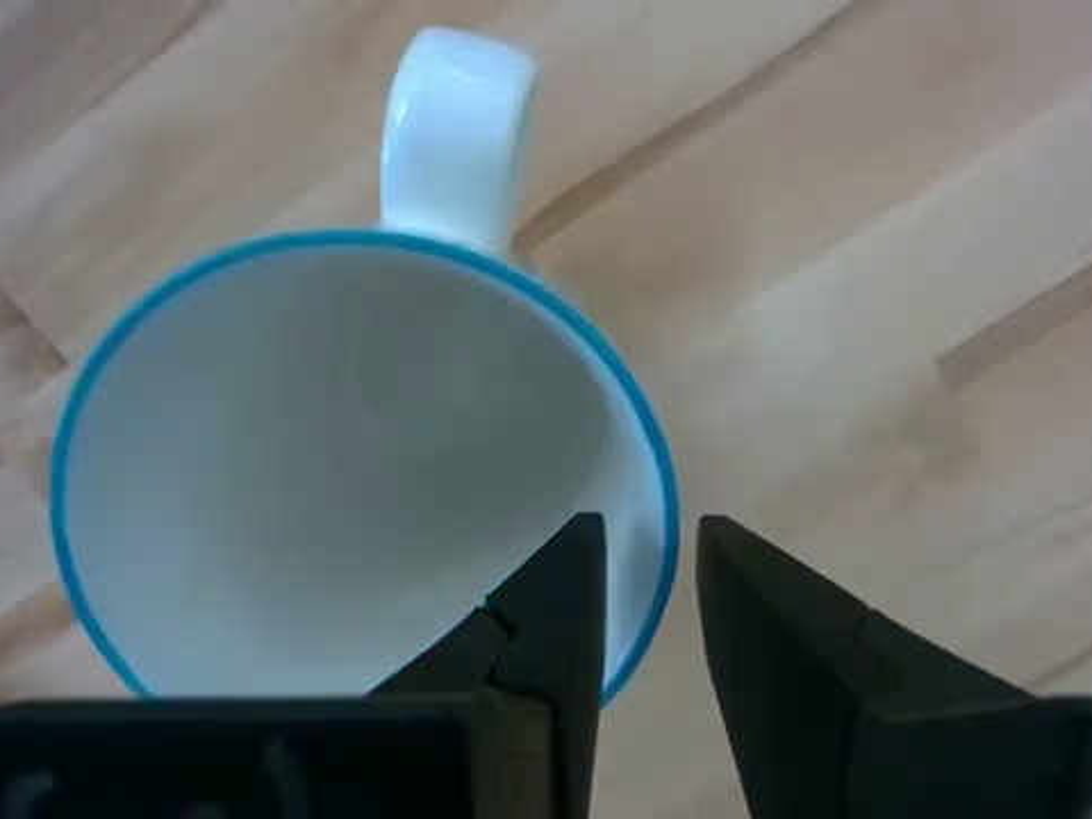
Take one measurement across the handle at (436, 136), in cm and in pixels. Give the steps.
True span ~ 1.9 cm
Edge pixels: (383, 130), (523, 148)
Span in pixels = sqrt((523 - 383)**2 + (148 - 130)**2) = 141 px
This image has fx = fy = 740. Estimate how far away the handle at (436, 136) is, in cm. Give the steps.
Distance = focal length * true span / span in pixels = 740 * 1.9 / 141 = 10.0 cm
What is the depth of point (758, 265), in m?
0.200
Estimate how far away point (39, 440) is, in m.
0.205
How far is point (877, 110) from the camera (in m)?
0.190
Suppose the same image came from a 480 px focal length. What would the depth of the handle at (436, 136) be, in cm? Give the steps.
Distance = focal length * true span / span in pixels = 480 * 1.9 / 141 = 6.5 cm
